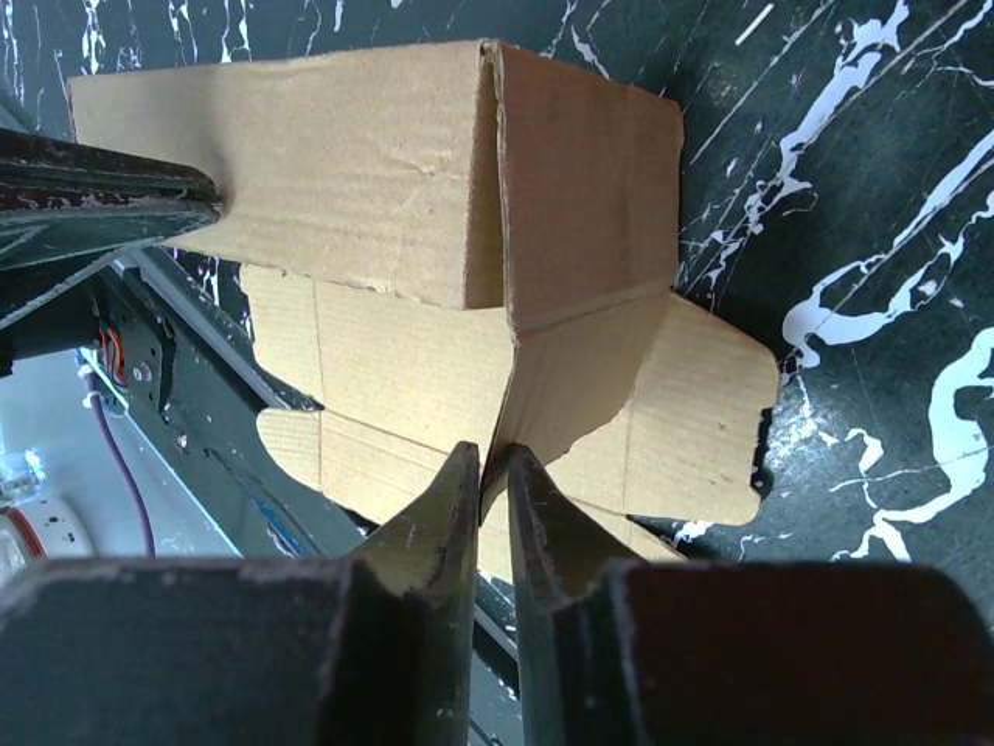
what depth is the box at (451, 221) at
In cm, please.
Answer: 11.8 centimeters
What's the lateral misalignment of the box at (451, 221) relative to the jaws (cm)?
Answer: 0.8 centimeters to the left
